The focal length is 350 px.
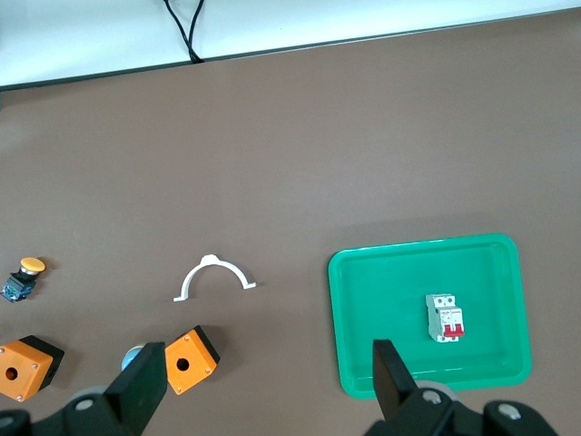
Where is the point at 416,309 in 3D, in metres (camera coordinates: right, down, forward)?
(0.226, 0.164, 0.641)

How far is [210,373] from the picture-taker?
591 mm

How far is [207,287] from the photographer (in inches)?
25.93

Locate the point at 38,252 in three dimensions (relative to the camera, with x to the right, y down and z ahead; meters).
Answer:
(-0.492, 0.065, 0.674)

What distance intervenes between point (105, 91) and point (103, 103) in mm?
23

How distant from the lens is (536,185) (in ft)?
2.100

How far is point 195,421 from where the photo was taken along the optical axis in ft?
2.138

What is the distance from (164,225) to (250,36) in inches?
15.53

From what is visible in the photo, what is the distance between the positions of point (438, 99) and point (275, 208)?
0.366 meters

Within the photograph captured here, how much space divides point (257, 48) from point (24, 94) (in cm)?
46.7

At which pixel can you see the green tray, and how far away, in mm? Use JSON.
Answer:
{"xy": [364, 362], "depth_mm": 641}

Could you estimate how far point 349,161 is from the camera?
65.5 centimetres

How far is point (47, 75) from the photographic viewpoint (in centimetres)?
67.7

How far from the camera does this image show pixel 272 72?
2.187 feet

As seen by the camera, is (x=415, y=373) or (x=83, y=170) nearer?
(x=415, y=373)

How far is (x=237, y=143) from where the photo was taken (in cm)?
66.5
